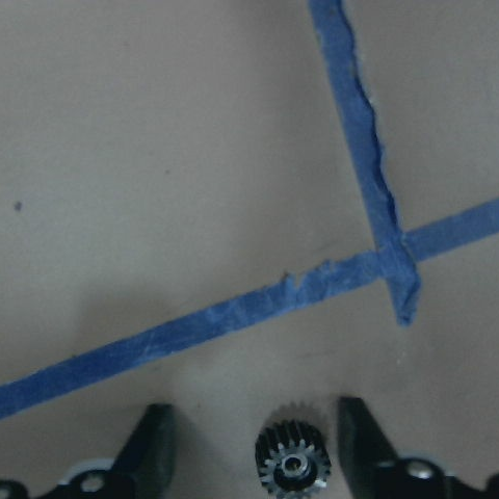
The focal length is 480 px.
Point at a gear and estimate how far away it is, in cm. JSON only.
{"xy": [290, 452], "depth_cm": 14.3}
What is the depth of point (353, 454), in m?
0.137
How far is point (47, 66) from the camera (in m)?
0.122
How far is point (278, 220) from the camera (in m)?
0.136
